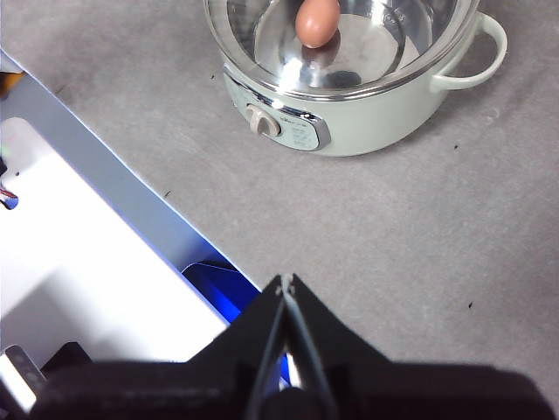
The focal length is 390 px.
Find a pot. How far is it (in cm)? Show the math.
Pixel: (384, 118)
Opposite edges: (224, 78), (489, 78)
Span in pixels = 489 - 224 = 265 px
True span ≈ 23.2 cm
Distance = focal length × true span / span in pixels = 390 × 23.2 / 265 = 34.1 cm
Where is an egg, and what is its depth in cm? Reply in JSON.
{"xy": [316, 21], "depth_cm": 40.6}
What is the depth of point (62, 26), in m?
0.557
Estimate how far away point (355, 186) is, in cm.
43.4
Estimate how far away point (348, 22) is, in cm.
45.0
